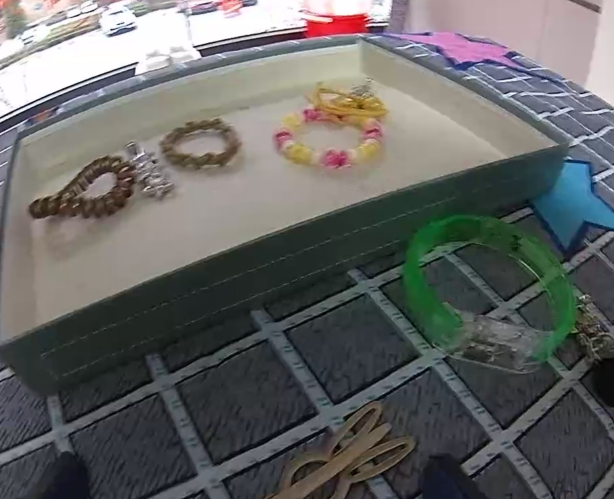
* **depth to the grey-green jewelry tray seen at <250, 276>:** 14 cm
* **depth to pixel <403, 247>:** 18 cm
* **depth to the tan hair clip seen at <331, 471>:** 11 cm
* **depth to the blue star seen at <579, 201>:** 22 cm
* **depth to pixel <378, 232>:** 16 cm
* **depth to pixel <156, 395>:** 13 cm
